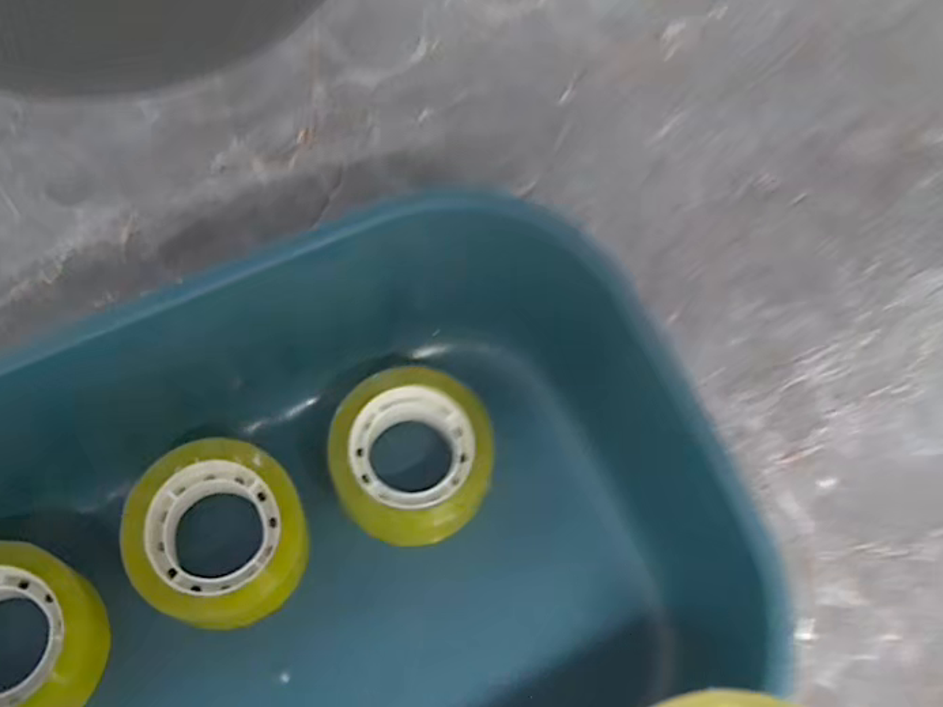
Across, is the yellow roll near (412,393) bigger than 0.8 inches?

yes

